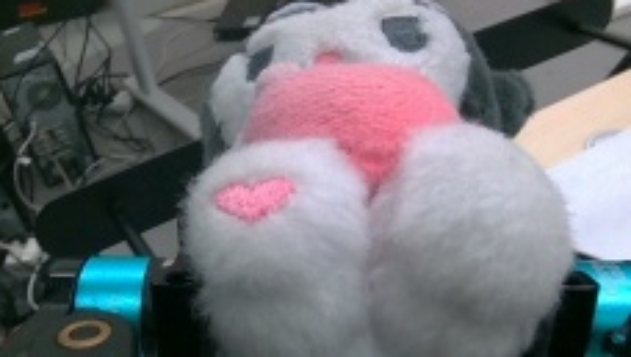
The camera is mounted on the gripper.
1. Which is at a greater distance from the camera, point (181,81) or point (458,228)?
It would be point (181,81).
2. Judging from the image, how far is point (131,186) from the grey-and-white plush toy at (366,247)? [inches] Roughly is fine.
Straight line: 6 inches.
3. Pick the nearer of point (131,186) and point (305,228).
Point (305,228) is nearer.
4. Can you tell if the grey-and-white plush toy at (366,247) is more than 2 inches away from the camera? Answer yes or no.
Yes
